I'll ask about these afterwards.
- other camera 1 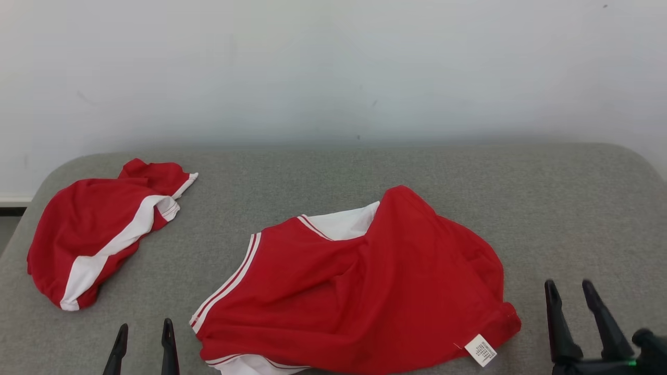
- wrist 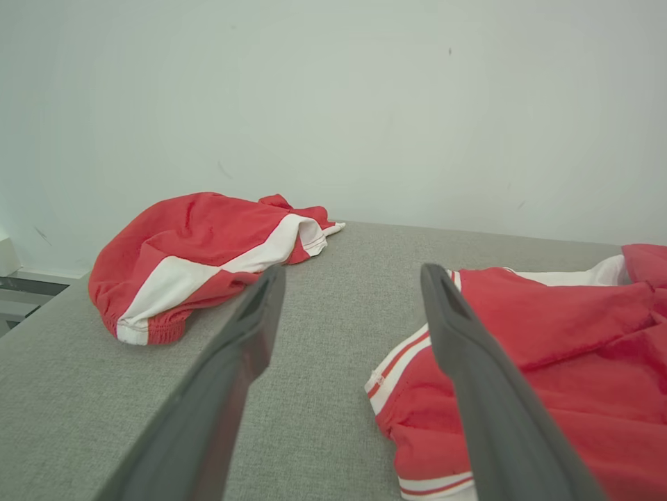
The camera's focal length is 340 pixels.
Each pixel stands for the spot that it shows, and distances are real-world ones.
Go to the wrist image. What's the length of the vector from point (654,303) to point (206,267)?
Around 35.0cm
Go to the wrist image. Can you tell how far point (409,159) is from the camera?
Around 62.4cm
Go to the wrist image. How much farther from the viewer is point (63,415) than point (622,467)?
Around 7.9cm
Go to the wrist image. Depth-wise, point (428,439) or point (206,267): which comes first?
Point (428,439)
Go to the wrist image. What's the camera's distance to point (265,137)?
Around 64.1cm
